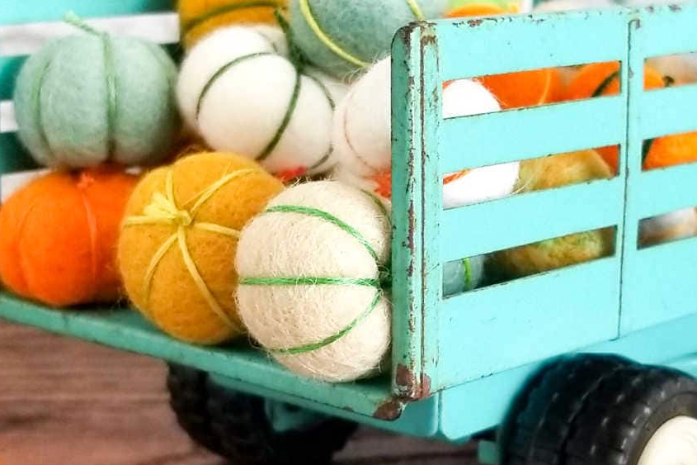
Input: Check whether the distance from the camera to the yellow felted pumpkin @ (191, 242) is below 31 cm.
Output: no
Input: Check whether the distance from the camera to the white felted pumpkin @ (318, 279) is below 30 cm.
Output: no
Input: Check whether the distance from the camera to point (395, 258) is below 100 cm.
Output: yes
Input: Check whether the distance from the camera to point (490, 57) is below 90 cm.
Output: yes
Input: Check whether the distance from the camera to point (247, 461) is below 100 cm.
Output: yes
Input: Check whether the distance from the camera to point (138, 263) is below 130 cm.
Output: yes
